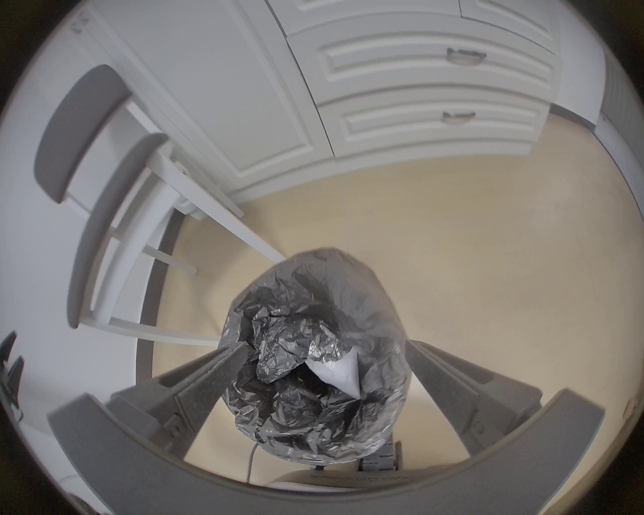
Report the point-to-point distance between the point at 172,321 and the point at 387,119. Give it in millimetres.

1132mm

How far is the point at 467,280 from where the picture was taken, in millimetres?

335mm

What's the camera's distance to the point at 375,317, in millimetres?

164mm

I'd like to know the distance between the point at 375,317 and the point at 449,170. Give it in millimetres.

583mm

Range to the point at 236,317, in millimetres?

216mm

